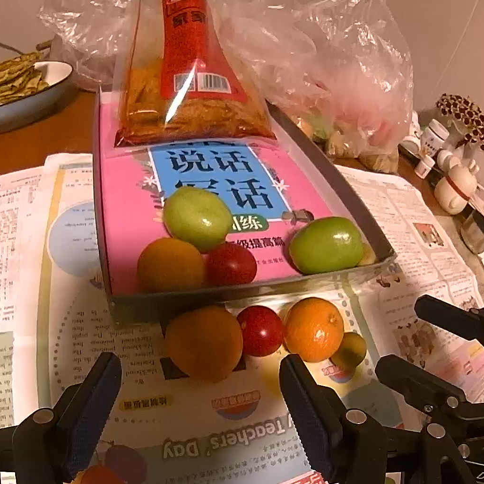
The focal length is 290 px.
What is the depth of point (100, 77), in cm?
32.0
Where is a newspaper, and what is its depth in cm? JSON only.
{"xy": [202, 478], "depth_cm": 13.3}
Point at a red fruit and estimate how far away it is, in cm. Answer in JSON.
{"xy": [262, 328], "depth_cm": 16.1}
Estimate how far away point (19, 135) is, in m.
0.262
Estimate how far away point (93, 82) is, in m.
0.322
